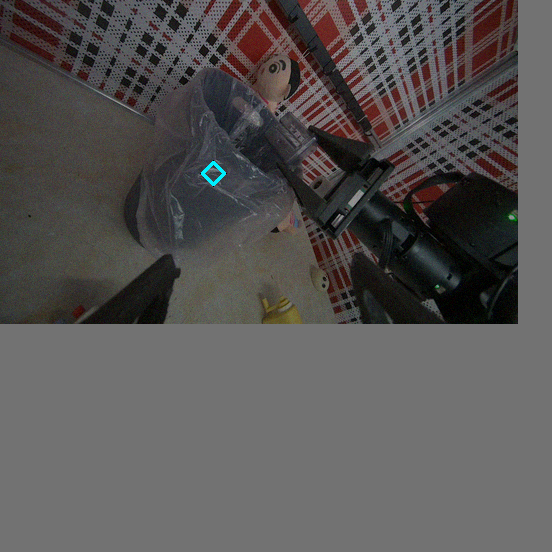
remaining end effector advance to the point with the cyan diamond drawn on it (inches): 4.1
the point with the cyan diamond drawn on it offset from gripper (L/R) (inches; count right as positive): -2.0
